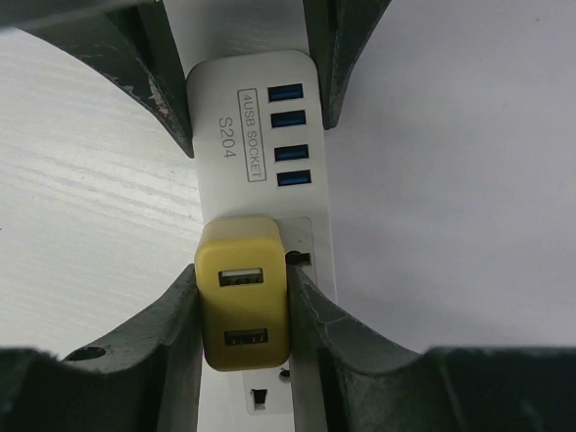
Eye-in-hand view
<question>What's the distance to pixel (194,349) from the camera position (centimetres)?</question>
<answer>It's 9.4 centimetres away.</answer>
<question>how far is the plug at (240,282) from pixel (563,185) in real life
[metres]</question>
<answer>The distance is about 0.155 metres.</answer>
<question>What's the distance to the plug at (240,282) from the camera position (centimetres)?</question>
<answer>11.9 centimetres from the camera.</answer>
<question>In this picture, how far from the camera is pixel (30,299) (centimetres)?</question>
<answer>It's about 19.9 centimetres away.</answer>
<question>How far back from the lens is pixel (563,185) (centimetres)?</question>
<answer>19.4 centimetres.</answer>
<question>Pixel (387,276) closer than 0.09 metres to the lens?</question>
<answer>No</answer>
